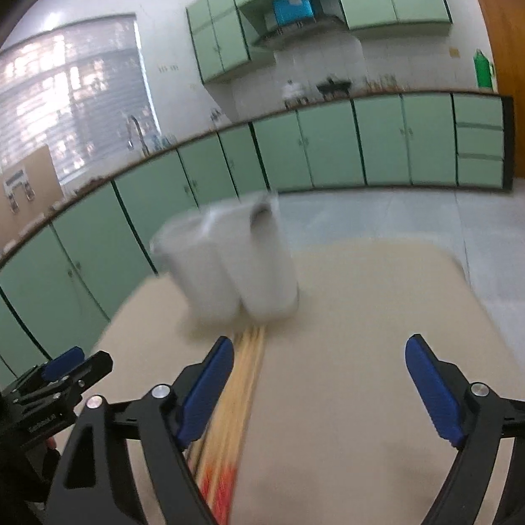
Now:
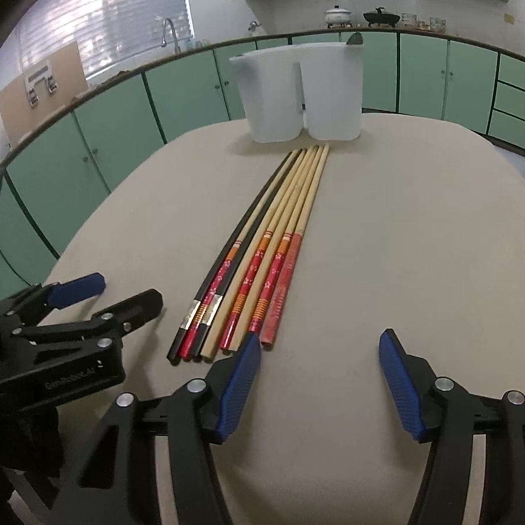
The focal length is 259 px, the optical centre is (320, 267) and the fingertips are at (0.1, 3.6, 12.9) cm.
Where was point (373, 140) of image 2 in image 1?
[313, 304]
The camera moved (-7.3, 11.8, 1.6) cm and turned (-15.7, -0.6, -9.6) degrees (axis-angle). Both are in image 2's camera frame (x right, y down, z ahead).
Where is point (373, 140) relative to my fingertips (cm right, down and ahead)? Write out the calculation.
Same point in image 1: (313, 304)
Lens distortion: too large to triangulate
Depth ≈ 28.6 cm
Right of the camera ≈ 6.5 cm
Down from the camera ≈ -15.7 cm
From the fingertips = (right, down, depth) - fingertips = (6.5, -15.7, 28.6) - (0.1, 3.6, 12.9) = (6.4, -19.3, 15.7) cm
Between the fingers? no
